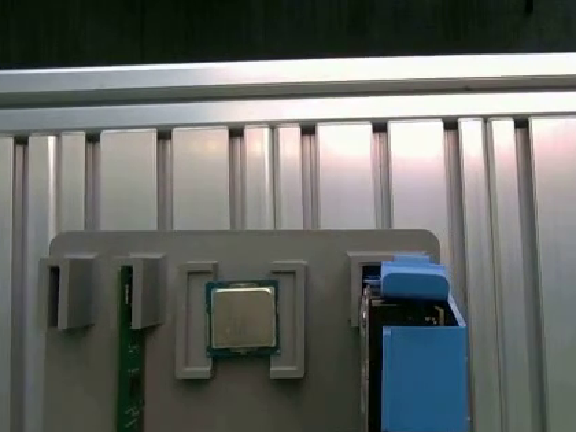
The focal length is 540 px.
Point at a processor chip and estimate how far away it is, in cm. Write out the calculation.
Location: (242, 309)
Endpoints: (241, 283), (243, 353)
Apparent span = sqrt((243 - 241)**2 + (353 - 283)**2) = 70 px
Actual span ~ 3.5 cm
Depth = focal length * actual span / apparent span = 540 * 3.5 / 70 = 27.0 cm
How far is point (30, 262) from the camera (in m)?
0.287
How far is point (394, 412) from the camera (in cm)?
12.7
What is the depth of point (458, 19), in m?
1.151
